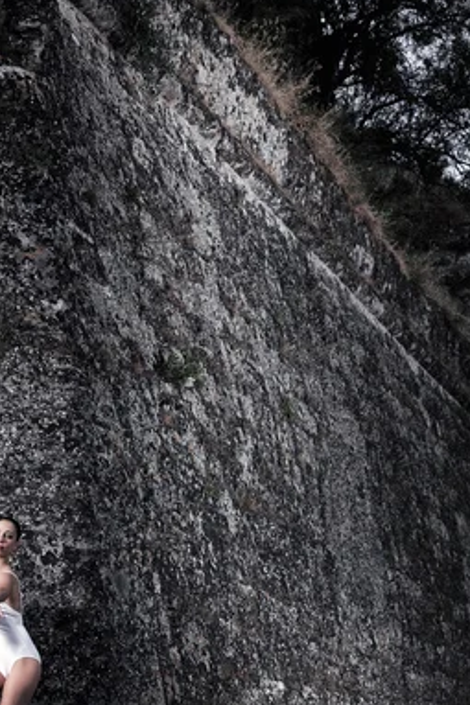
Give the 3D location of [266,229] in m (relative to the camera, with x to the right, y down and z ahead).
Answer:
(0.18, -0.70, 8.05)

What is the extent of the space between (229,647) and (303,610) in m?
1.14

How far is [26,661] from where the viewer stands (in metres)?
4.32

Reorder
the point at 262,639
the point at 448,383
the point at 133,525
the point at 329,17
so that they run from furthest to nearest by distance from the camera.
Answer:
the point at 329,17 → the point at 448,383 → the point at 262,639 → the point at 133,525

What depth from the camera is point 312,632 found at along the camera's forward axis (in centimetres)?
688

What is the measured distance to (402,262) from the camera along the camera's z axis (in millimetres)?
11033

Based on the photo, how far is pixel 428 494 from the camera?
10.4 m

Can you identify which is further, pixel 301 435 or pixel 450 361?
pixel 450 361

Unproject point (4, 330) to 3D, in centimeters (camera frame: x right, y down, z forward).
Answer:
(-83, -8, 512)

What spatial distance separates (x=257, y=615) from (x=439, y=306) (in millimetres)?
6396

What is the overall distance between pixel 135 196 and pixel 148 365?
847 mm

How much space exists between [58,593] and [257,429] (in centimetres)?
227

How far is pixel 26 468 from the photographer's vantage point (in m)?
4.93

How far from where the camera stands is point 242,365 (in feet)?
22.8

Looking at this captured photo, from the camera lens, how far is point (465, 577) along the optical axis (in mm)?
11020

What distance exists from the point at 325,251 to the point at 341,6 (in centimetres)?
1242

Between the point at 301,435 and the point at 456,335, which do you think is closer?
the point at 301,435

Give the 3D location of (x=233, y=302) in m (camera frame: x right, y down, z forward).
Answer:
(-0.01, -0.25, 7.08)

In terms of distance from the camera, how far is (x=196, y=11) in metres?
7.36

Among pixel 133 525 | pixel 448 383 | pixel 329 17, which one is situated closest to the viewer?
pixel 133 525

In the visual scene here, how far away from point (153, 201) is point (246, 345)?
102 centimetres

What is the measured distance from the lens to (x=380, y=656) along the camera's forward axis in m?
8.02

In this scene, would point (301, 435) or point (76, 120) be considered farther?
point (301, 435)
